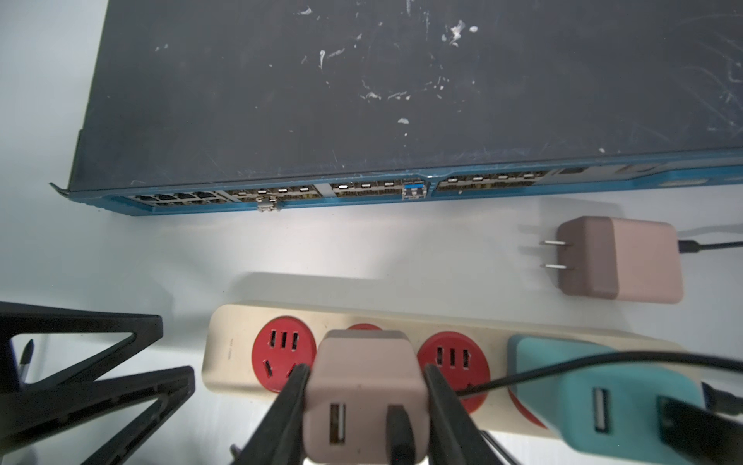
The distance from the gripper fingertips to the power strip is what?
=> 9.6 cm
The distance from the gripper fingertips to the teal adapter is what?
=> 7.5 cm
